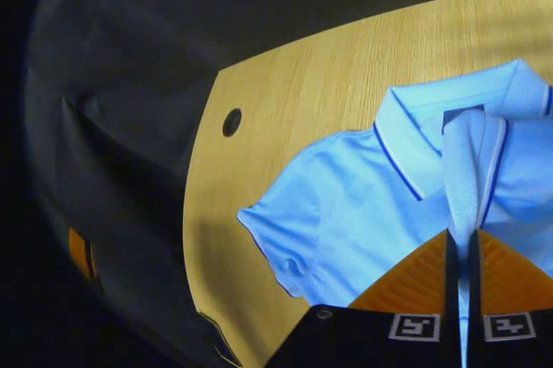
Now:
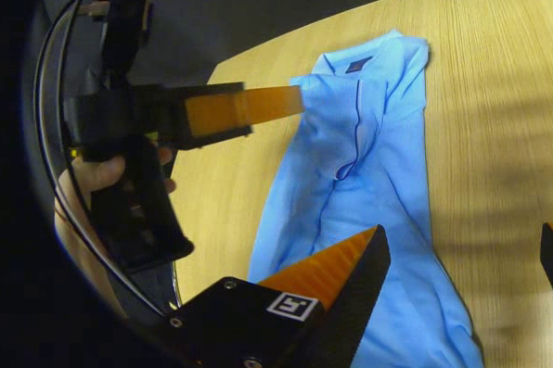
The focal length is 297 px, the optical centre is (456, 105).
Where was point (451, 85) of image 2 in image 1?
out of view
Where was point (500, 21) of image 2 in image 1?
out of view
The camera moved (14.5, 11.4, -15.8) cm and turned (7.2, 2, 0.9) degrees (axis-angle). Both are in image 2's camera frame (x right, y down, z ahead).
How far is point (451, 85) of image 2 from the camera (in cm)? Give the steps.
Same point in image 1: out of view, so can't triangulate
Estimated depth ≈ 35.3 cm
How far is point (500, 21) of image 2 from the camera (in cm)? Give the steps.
Same point in image 1: out of view, so can't triangulate
Estimated depth ≈ 40.4 cm
